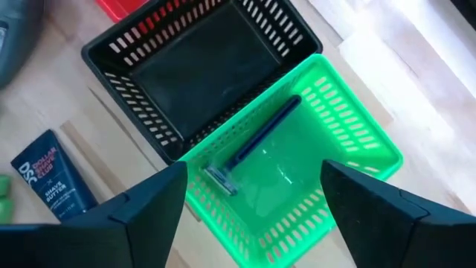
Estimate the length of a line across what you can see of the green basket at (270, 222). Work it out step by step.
Actual size: about 15.2 cm
Edges: (211, 230), (365, 109)
Apparent size = sqrt((365 - 211)^2 + (230 - 109)^2) = 196 px
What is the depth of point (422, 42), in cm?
26.3
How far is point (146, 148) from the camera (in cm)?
23.5
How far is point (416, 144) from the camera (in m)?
0.255
